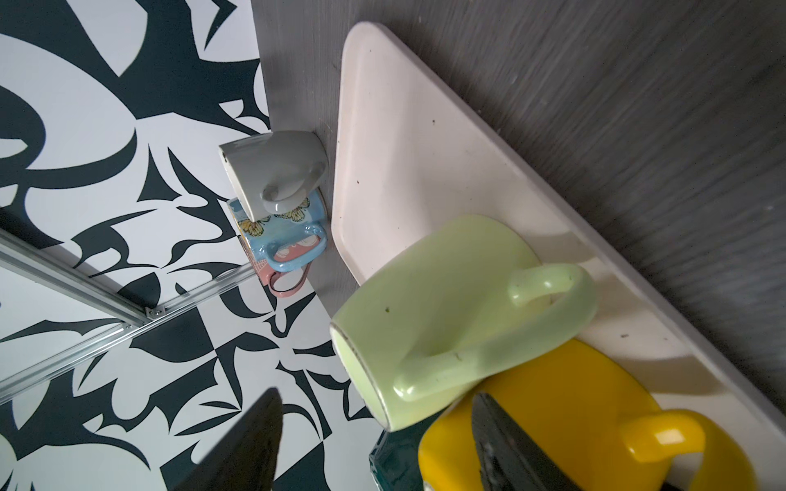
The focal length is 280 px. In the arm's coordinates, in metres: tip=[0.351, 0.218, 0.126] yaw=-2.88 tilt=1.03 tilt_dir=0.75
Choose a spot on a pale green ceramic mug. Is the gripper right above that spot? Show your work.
Pale green ceramic mug: pixel (451, 316)
Spot straight below the gripper: (440, 356)
Offset right in the image ~ -0.011 m (measured parallel to the ground, though from here the point appears right of the landing spot)
Offset up in the image ~ -0.007 m (measured parallel to the ground, though from here the point appears above the landing spot)
Image right, in the arm's axes = (cos(yaw), sin(yaw)) = (cos(-2.88), sin(-2.88)) = (-0.966, -0.259)
Image up, in the arm's axes = (-sin(yaw), cos(yaw)) = (0.259, -0.966)
Move = offset right * image right + offset up * image up = -0.011 * (-0.966, -0.259) + (-0.007) * (0.259, -0.966) = (0.009, 0.010) m
Target = tip + move = (0.351, 0.218) + (0.009, 0.010) = (0.360, 0.228) m
Length of the move = sqrt(0.009**2 + 0.010**2) = 0.013 m
Lined up (within 0.02 m)? 0.013 < 0.02, so yes
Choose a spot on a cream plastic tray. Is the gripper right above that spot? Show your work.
Cream plastic tray: pixel (427, 167)
Spot straight below the gripper: (440, 356)
Offset right in the image ~ -0.096 m
Offset up in the image ~ -0.006 m (measured parallel to the ground, though from here the point appears above the landing spot)
Image right, in the arm's axes = (cos(yaw), sin(yaw)) = (cos(-2.88), sin(-2.88)) = (-0.966, -0.259)
Image up, in the arm's axes = (-sin(yaw), cos(yaw)) = (0.259, -0.966)
Move = offset right * image right + offset up * image up = -0.096 * (-0.966, -0.259) + (-0.006) * (0.259, -0.966) = (0.091, 0.031) m
Target = tip + move = (0.351, 0.218) + (0.091, 0.031) = (0.442, 0.249) m
Length of the move = sqrt(0.091**2 + 0.031**2) = 0.096 m
Lined up (within 0.02 m)? 0.096 >= 0.02, so no
